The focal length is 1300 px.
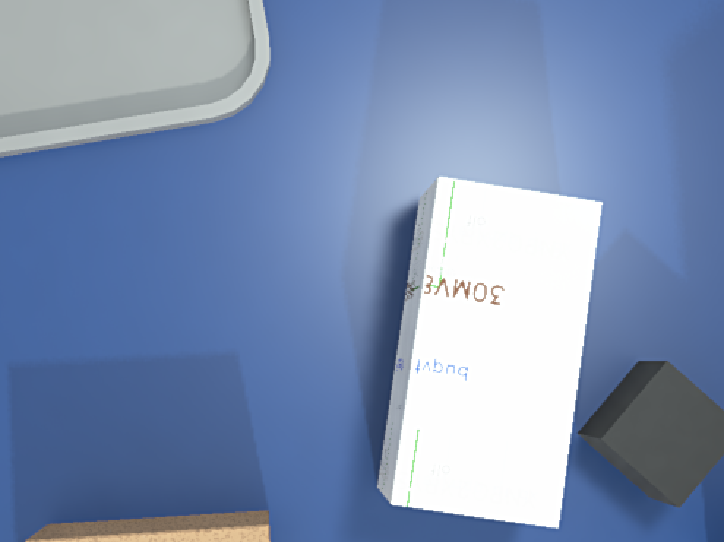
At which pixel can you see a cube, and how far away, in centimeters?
(661, 431), 54.7 centimeters

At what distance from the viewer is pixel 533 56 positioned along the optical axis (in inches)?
23.62

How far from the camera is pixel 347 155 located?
1.939 feet

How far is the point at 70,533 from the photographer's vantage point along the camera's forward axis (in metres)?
0.531

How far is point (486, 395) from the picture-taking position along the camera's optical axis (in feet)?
1.695

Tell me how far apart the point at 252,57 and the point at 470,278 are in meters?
0.153

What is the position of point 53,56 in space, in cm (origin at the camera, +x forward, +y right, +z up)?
(58.2, -13.8, 9.7)

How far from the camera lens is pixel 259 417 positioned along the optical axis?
0.580 m

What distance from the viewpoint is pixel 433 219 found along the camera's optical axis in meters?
0.520

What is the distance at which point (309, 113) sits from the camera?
591 mm

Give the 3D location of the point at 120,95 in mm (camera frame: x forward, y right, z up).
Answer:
(583, -108, 79)

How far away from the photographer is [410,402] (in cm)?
51.4
